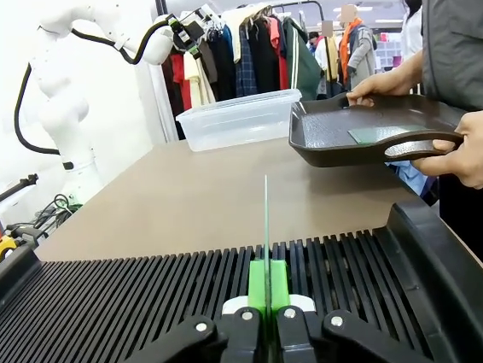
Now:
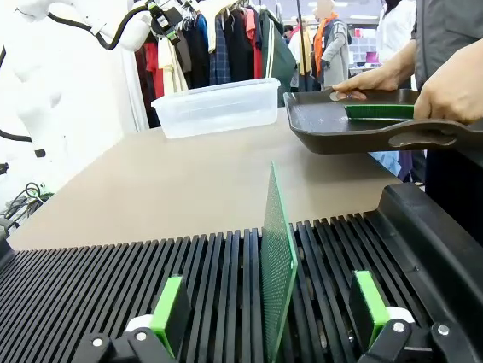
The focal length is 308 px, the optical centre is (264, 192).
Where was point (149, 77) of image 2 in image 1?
[177, 88]
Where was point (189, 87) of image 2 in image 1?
[216, 97]
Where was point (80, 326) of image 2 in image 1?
[99, 334]
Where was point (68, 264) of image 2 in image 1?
[91, 275]
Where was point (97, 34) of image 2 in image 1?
[121, 49]
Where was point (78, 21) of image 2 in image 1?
[101, 37]
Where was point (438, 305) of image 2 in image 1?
[432, 323]
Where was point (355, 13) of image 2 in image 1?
[380, 17]
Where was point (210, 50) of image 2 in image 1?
[235, 60]
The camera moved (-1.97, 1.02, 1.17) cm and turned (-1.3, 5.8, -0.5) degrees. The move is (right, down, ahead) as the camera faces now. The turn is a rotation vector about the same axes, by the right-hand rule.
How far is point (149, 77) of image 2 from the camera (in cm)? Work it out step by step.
Match in image 1: (177, 88)
Lens distortion: too large to triangulate
Estimated depth ≈ 200.7 cm
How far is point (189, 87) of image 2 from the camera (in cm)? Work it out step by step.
Match in image 1: (216, 97)
Lens distortion: too large to triangulate
Estimated depth ≈ 191.0 cm
